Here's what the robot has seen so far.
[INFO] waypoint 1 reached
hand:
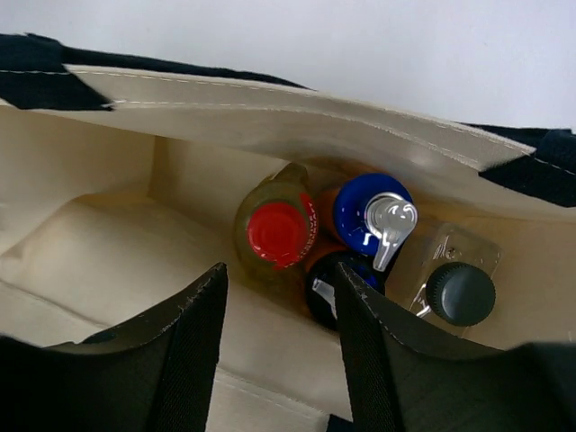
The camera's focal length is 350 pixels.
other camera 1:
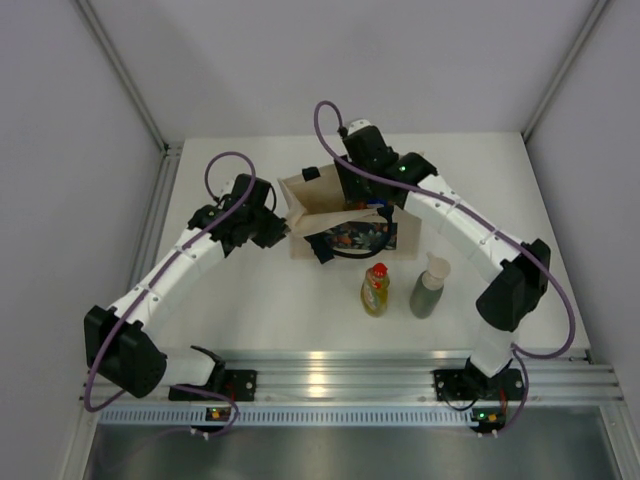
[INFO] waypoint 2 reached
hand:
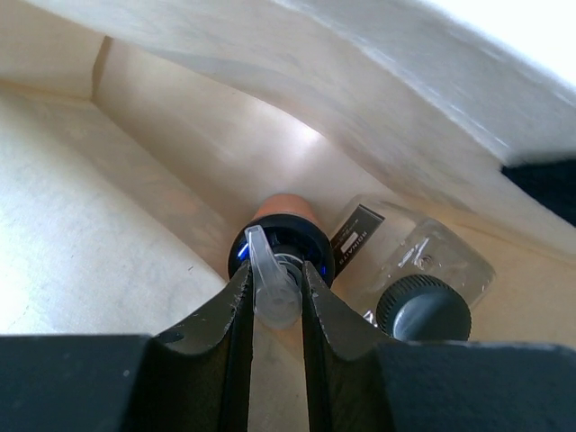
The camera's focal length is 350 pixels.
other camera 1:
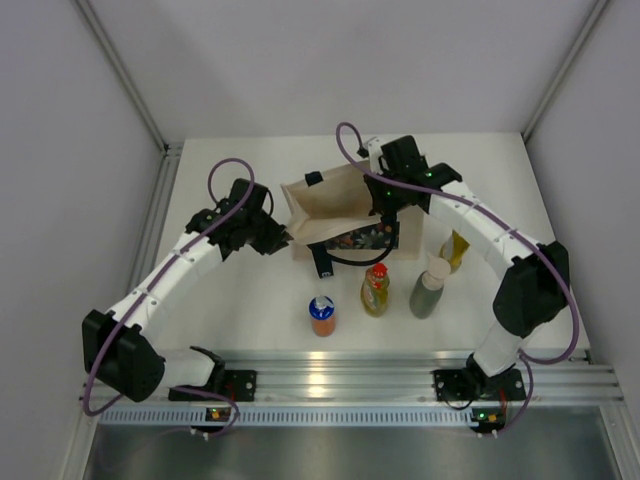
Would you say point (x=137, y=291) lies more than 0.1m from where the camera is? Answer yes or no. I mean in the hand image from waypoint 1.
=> yes
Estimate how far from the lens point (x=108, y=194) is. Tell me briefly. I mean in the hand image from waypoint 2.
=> Roughly 0.165m.
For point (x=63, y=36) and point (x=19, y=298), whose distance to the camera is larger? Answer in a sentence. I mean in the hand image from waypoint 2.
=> I'd go with point (x=63, y=36).
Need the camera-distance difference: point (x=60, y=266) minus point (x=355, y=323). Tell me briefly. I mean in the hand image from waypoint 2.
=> by 0.044m
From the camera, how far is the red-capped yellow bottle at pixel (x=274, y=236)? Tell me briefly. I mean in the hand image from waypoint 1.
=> Depth: 0.169m.
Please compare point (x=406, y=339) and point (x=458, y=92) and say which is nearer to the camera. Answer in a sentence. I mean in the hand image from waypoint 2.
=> It's point (x=458, y=92).
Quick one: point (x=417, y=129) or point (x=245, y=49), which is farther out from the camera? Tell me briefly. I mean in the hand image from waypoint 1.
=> Point (x=245, y=49).
